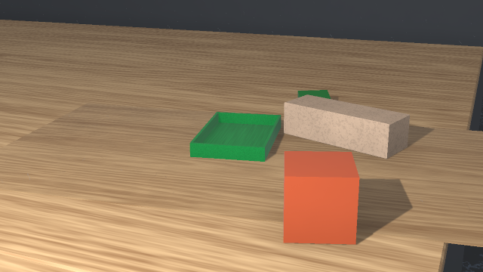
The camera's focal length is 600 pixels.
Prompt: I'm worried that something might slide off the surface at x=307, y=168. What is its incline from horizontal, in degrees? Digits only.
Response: 0

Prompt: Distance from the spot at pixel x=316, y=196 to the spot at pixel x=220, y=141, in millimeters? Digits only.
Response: 274

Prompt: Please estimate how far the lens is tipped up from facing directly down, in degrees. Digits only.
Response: 71

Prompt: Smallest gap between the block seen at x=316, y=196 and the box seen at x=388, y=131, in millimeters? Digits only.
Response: 154

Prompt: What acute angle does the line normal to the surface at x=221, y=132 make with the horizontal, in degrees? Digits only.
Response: 90

